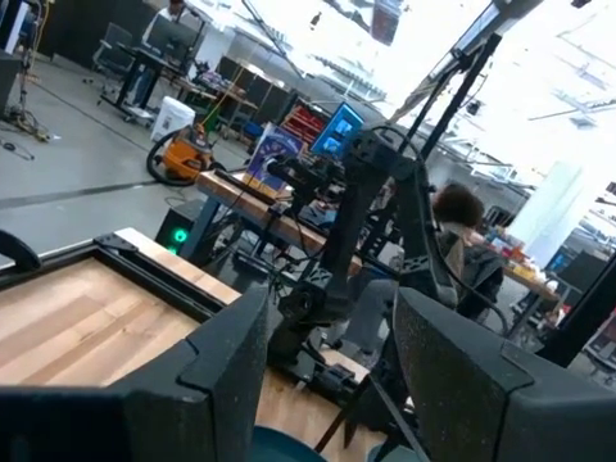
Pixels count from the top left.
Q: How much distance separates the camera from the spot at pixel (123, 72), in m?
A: 5.317 metres
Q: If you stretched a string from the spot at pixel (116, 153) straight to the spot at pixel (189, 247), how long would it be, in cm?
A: 273.6 centimetres
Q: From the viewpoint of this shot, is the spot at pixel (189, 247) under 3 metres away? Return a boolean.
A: true
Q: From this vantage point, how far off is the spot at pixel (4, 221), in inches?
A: 87.4 inches
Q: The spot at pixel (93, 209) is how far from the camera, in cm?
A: 288.0 centimetres
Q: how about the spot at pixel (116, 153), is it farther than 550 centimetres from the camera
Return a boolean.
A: false
